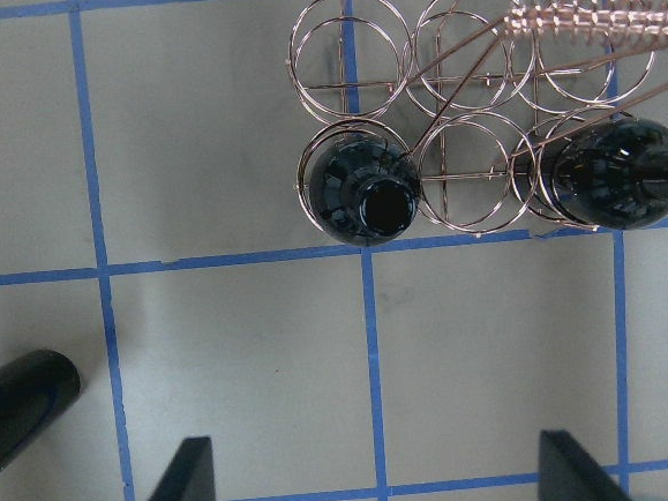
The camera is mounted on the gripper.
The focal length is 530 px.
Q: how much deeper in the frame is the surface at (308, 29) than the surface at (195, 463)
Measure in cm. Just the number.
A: 34.9
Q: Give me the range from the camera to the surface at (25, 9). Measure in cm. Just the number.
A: 47.2
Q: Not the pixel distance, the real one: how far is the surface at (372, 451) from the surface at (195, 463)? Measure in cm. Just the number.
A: 42.3
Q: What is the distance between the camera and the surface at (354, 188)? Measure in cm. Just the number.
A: 27.7
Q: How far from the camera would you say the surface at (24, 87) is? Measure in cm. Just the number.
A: 47.9
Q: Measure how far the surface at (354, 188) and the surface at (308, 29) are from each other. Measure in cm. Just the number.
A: 26.3
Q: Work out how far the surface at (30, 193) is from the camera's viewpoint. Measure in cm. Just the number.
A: 49.0
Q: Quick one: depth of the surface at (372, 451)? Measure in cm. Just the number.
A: 52.0
